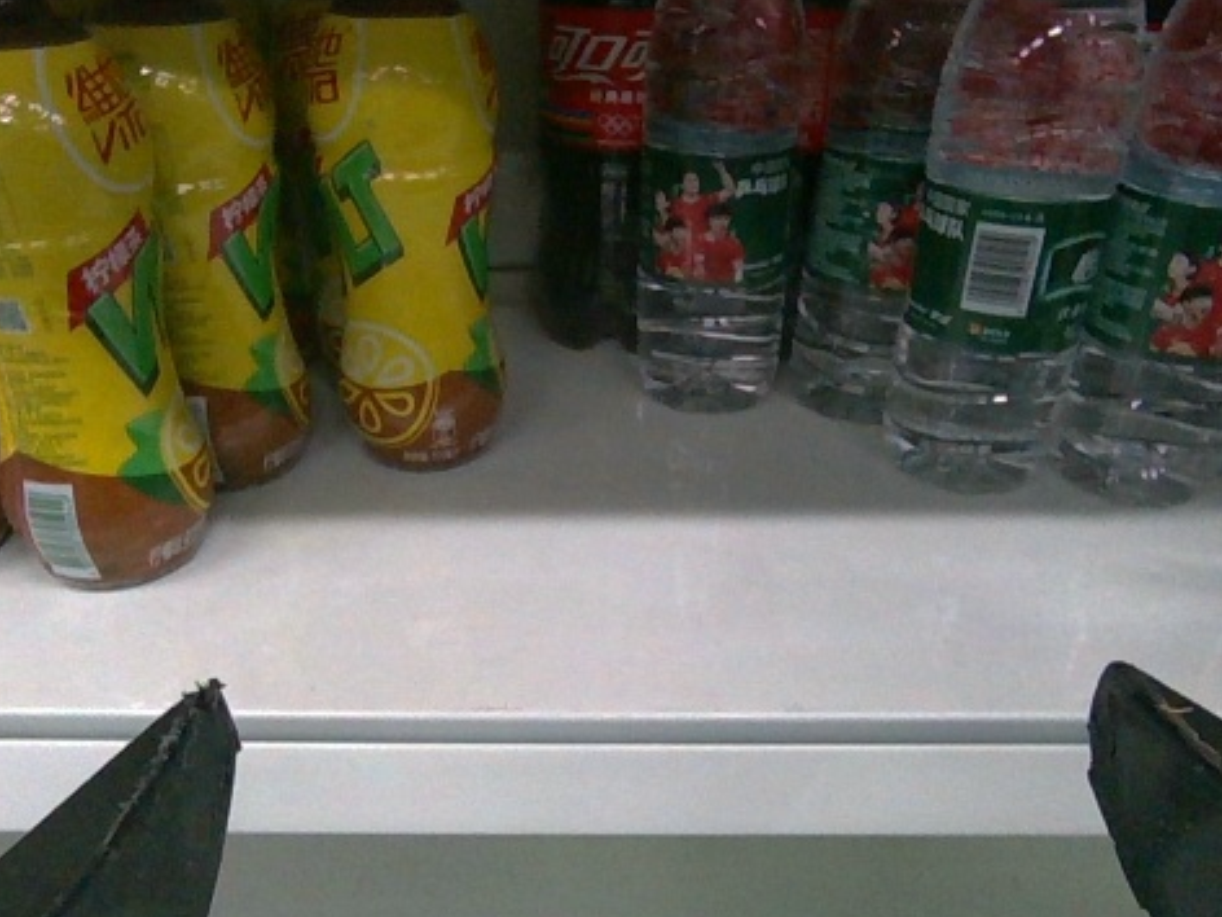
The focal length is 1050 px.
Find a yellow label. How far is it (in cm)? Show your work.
Pixel: (24, 151)
Endpoints: (6, 53), (76, 469)
Size in pixels = √((76 - 6)² + (469 - 53)²) = 422 px
Real size ≈ 11.9 cm
Depth = focal length · real size / size in pixels = 1050 · 11.9 / 422 = 29.6 cm
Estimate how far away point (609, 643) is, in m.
0.333
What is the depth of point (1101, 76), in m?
0.333
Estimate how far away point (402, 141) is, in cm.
34.9
